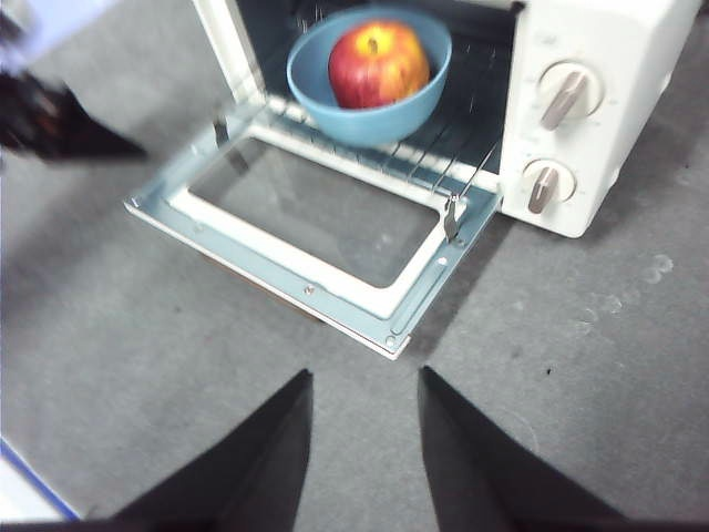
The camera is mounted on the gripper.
What's the minimum gripper opening that fits around the apple @ (380,64)?
Answer:
Approx. 0.069m
What's the 3D distance the door @ (265,261) to the bowl @ (378,123)?
Answer:
Approx. 0.131m
What is the depth value of the apple @ (380,64)?
Answer:
Approx. 0.346m
